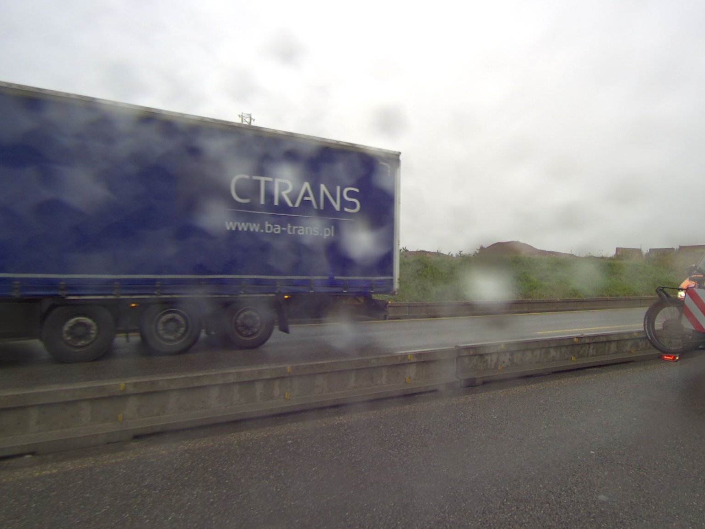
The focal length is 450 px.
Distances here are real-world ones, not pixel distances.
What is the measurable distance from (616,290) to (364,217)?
17.0 feet

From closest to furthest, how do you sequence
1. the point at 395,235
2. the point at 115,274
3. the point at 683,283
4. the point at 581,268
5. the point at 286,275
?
1. the point at 683,283
2. the point at 115,274
3. the point at 286,275
4. the point at 395,235
5. the point at 581,268

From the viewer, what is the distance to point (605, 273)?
5589 millimetres

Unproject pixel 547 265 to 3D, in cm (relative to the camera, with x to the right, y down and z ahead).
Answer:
(1285, 7, 2905)

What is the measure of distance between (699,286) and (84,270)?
857cm

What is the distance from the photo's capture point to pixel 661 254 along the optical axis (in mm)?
5217

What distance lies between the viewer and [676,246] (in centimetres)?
529

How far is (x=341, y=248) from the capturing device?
9.33 metres

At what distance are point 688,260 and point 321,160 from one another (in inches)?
252

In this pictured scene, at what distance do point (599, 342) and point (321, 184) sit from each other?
573 centimetres

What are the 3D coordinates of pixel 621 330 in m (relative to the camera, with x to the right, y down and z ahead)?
(3.37, 0.80, 5.45)

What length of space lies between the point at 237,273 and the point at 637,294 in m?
6.39

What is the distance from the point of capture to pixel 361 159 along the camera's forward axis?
9.47 metres

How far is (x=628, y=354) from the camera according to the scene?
17.6ft

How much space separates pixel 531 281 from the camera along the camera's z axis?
25.9m

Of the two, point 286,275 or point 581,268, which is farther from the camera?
point 581,268

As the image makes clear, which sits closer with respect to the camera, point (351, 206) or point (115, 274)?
point (115, 274)

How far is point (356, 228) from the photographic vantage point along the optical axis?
940cm

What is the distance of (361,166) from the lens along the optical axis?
9467 mm

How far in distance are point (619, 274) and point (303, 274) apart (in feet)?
18.2

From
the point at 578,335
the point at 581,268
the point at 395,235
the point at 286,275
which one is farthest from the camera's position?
the point at 581,268

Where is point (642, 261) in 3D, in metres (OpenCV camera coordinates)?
(3.56, -0.03, 5.33)

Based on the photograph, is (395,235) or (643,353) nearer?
(643,353)
